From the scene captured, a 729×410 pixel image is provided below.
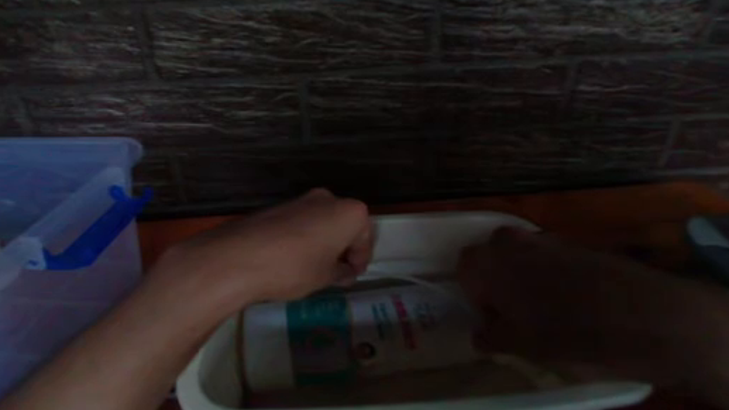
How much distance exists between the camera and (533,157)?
607mm

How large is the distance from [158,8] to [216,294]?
14.14 inches

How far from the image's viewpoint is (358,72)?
462 mm

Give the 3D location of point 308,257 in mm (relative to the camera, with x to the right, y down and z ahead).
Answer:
(-32, 34, 262)

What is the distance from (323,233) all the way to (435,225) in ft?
0.409

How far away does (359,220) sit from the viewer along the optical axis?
0.993 ft

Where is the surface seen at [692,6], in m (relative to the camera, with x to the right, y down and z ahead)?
(0.363, -0.285, 0.463)

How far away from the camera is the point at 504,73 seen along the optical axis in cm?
49.4

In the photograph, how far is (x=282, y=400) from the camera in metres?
0.342

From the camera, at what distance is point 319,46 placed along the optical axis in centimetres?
43.2

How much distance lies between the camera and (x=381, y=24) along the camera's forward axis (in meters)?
0.423

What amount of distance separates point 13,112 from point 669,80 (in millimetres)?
757

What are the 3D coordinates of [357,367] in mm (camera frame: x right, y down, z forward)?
(-8, 129, 346)

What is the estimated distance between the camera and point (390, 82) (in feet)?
1.573

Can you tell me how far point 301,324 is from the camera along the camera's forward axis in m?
0.351
